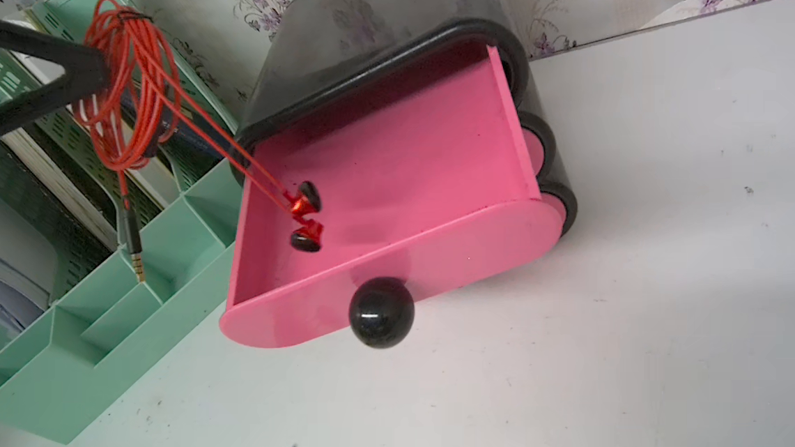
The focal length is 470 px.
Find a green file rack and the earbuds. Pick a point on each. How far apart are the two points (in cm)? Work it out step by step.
Green file rack: at (63, 351), depth ≈ 44.0 cm
Earbuds: at (307, 197), depth ≈ 28.1 cm
Offset across the image ≈ 30.6 cm
Depth offset = 44.0 - 28.1 = 15.9 cm
Total distance = sqrt(offset across the image^2 + depth offset^2) = sqrt(30.6^2 + 15.9^2) = 34.5 cm
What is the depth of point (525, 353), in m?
0.32
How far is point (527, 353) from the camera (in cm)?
32.3
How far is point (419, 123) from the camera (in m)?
0.30
